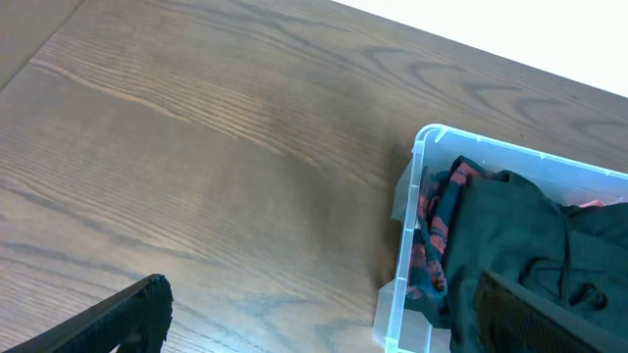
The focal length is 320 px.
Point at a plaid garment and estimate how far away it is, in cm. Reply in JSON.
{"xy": [442, 186], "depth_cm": 36.6}
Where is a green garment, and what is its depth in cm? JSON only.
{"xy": [517, 231], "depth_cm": 32.2}
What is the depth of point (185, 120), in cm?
50.5
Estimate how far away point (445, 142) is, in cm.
38.6
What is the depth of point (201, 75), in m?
0.54
